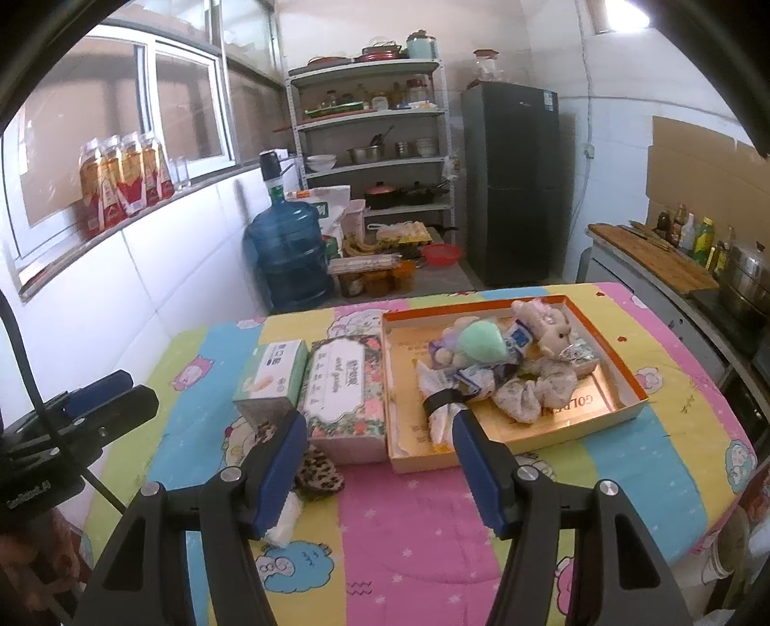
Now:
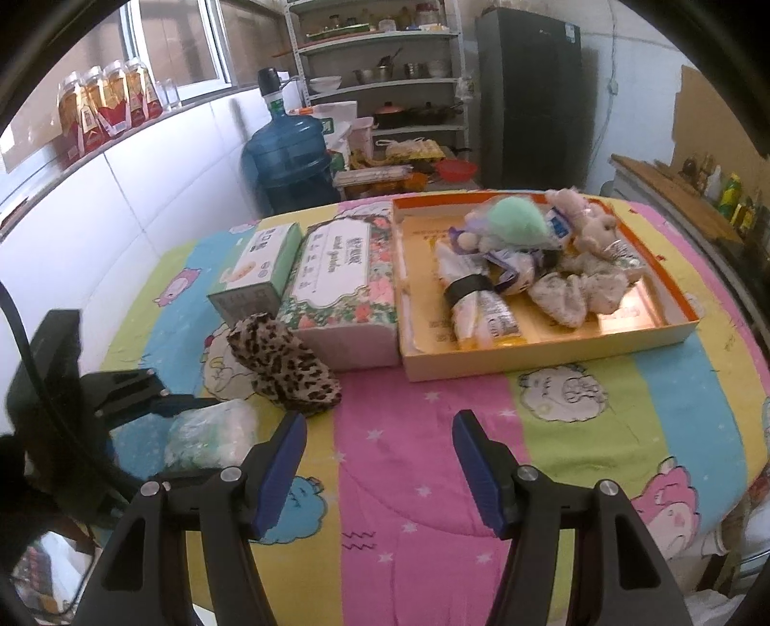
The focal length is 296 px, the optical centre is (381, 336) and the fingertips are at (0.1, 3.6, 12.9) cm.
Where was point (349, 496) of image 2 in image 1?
[351, 556]
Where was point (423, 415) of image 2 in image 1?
[406, 498]
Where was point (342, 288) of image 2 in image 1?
[344, 407]
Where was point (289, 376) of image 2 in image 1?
[305, 470]
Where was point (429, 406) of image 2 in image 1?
[410, 492]
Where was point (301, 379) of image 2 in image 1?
[316, 473]
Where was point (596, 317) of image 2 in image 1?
[551, 411]
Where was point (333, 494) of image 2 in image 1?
[339, 555]
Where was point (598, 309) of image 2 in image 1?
[552, 405]
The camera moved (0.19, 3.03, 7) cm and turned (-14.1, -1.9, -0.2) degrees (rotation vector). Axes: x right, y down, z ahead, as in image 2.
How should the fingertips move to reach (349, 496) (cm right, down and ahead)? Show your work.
In image 1: (351, 556)
Lens distortion: too large to triangulate
Depth ≈ 16.9 cm
Right of the camera ≈ -2.1 cm
Down from the camera ≈ 10.2 cm
Offset = (right, down, depth) - fingertips = (-2.1, 10.2, 16.9) - (0.1, 3.6, 12.9) = (-2.2, 6.6, 4.0) cm
Between the fingers? no
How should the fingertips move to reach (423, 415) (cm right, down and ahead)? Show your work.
In image 1: (406, 498)
Lens distortion: too large to triangulate
Depth ≈ 19.5 cm
Right of the camera ≈ 2.9 cm
Down from the camera ≈ 5.4 cm
Offset = (right, down, depth) - fingertips = (2.9, 5.4, 19.5) - (0.1, 3.6, 12.9) = (2.8, 1.8, 6.6) cm
Between the fingers? no
